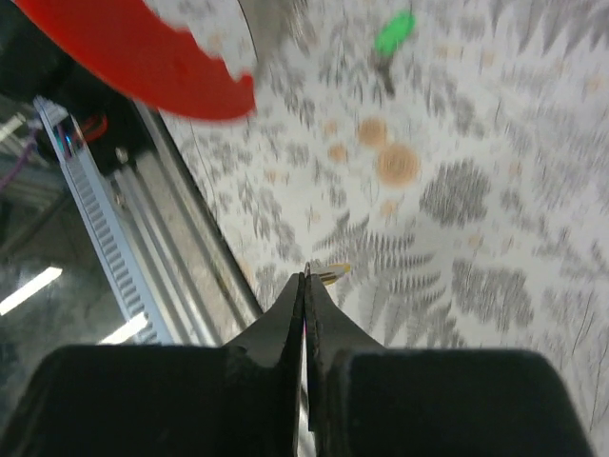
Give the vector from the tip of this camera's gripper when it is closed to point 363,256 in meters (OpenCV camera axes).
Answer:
(0.051, 0.003, 0.194)

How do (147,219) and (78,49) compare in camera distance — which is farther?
(147,219)

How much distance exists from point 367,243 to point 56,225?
36.4cm

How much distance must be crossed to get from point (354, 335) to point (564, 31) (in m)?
0.38

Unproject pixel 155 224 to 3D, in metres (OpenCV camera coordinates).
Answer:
(-0.164, -0.009, 0.401)

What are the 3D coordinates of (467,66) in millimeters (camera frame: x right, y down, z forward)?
(149, -155, 343)

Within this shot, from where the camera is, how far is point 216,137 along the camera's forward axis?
39.8 cm

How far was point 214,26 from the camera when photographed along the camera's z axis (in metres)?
0.42

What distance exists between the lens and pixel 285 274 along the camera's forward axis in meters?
0.36

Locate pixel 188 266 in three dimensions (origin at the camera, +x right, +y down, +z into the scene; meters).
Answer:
(-0.123, 0.034, 0.385)

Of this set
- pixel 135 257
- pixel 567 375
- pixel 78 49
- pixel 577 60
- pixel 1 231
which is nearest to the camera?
pixel 78 49

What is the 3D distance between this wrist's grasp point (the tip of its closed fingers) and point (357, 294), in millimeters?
200

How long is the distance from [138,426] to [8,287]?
537 mm

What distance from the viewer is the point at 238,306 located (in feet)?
1.20

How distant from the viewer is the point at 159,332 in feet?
1.25

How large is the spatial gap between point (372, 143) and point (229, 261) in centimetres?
18.2

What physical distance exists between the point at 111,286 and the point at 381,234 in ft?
0.96

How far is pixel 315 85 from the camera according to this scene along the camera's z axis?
14.88 inches

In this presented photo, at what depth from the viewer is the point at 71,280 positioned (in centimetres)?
41.8

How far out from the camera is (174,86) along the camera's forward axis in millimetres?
109

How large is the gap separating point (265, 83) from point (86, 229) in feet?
0.86

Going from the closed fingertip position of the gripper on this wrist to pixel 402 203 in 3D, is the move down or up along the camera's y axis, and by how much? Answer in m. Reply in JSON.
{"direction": "up", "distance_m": 0.046}

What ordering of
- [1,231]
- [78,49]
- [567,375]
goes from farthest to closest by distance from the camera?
[1,231], [567,375], [78,49]

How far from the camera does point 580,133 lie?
1.027 feet

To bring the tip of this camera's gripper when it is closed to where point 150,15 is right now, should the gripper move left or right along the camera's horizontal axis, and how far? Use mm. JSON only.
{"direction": "left", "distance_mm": 41}

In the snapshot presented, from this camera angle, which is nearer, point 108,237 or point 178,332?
point 178,332

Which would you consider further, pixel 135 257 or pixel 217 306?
pixel 135 257
